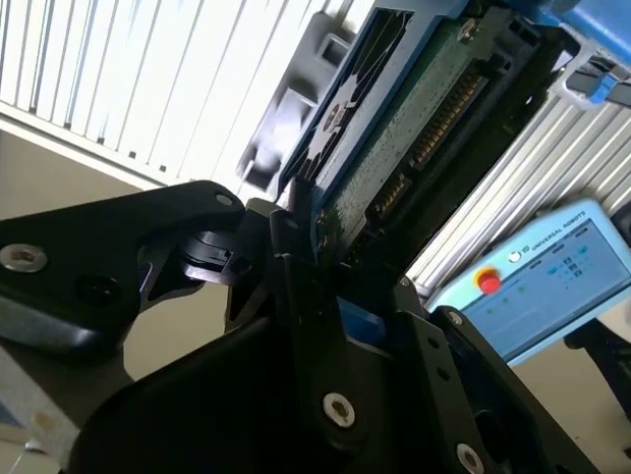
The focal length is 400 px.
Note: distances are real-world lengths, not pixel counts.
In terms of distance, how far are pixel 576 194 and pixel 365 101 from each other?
1.807ft

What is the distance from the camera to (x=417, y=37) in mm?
107

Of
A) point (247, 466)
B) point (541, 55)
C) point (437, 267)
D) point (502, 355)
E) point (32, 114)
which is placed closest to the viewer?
point (247, 466)

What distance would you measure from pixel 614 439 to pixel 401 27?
2.97 metres

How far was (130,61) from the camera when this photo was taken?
45.5 cm

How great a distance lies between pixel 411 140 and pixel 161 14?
44.1cm

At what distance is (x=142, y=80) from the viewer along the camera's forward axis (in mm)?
465

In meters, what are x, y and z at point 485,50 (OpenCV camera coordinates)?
(0.037, -0.040, 0.086)

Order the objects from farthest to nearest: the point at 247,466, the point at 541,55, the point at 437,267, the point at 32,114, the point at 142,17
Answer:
the point at 437,267, the point at 32,114, the point at 142,17, the point at 541,55, the point at 247,466

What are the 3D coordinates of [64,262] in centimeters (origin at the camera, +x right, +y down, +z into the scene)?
(-4.2, 0.4, 6.6)

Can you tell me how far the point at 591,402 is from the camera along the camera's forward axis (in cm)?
208.9

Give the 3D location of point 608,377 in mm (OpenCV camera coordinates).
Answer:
(694, 334, 943)

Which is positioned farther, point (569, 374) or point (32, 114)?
point (569, 374)

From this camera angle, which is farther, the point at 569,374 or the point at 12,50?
the point at 569,374

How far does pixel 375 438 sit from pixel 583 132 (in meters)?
0.58

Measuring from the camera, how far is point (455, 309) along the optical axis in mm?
121

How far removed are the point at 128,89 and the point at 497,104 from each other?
1.586 ft

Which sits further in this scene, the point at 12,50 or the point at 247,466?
the point at 12,50

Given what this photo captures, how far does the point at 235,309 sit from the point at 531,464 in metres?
0.07

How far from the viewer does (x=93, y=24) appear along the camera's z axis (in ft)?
1.43

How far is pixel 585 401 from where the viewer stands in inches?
82.01

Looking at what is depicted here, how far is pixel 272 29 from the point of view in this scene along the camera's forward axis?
1.447 feet

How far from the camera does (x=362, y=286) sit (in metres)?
0.11
